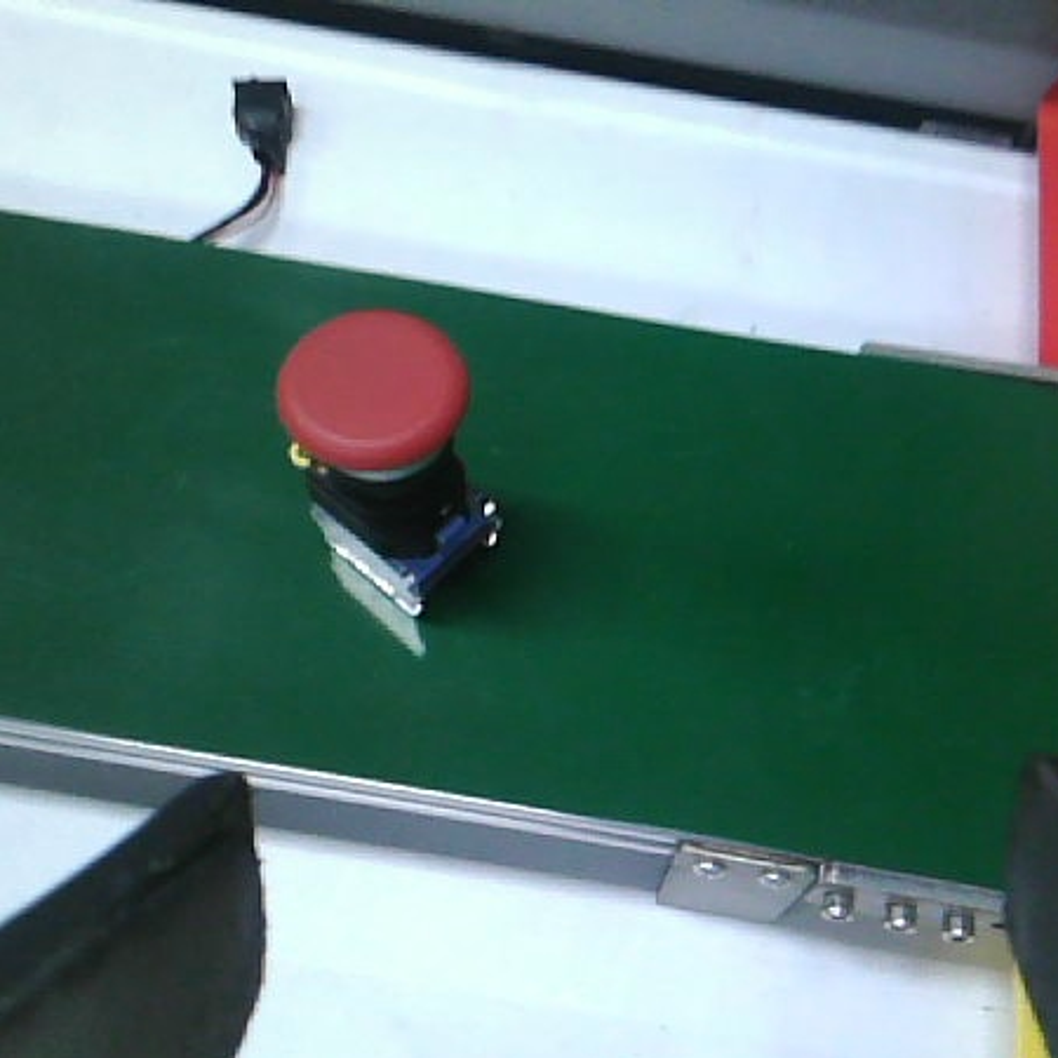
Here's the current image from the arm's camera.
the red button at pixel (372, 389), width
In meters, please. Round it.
0.04 meters
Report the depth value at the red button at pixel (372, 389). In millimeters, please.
226 millimeters
